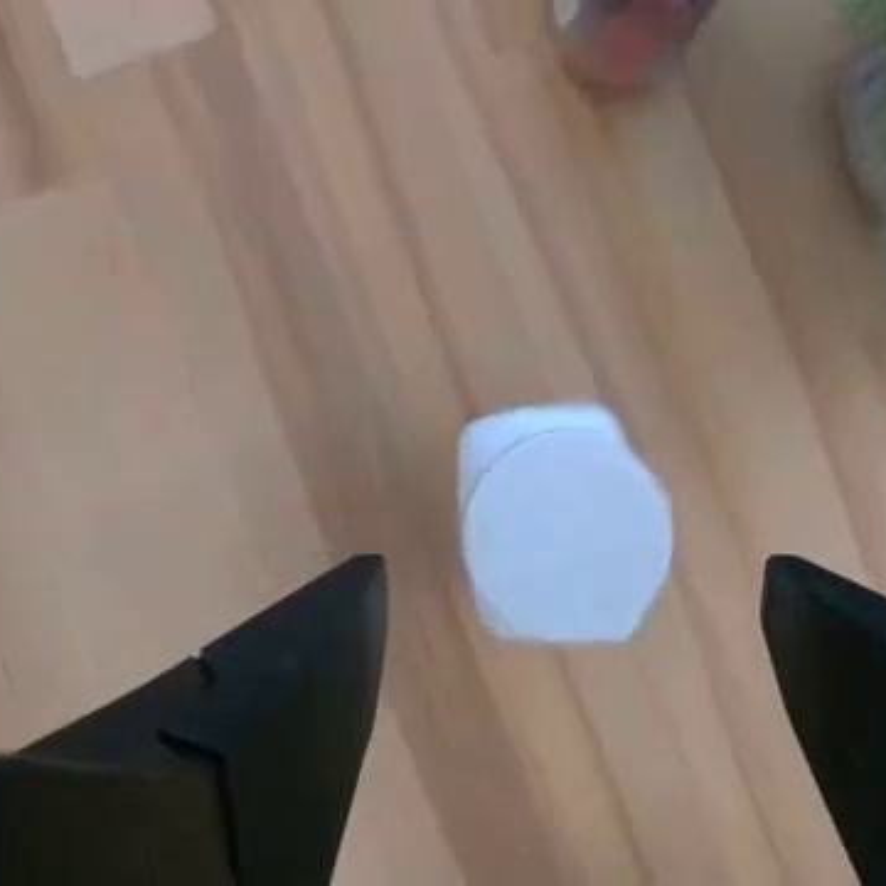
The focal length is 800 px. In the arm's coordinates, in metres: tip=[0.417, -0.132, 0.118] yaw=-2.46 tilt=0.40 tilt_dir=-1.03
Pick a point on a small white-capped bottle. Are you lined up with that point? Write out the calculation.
Small white-capped bottle: pixel (564, 522)
Spot straight below the gripper: (555, 557)
Offset right in the image ~ 0.001 m
Offset up in the image ~ 0.007 m
Image right, in the arm's axes = (cos(yaw), sin(yaw)) = (cos(-2.46), sin(-2.46)) = (-0.777, -0.630)
Image up, in the arm's axes = (-sin(yaw), cos(yaw)) = (0.630, -0.777)
Move = offset right * image right + offset up * image up = 0.001 * (-0.777, -0.630) + 0.007 * (0.630, -0.777) = (0.004, -0.006) m
Goal = tip + move = (0.417, -0.132) + (0.004, -0.006) = (0.421, -0.138) m
Distance to move = sqrt(0.004**2 + (-0.006)**2) = 0.007 m
Lined up (within 0.02 m)? 0.007 < 0.02, so yes
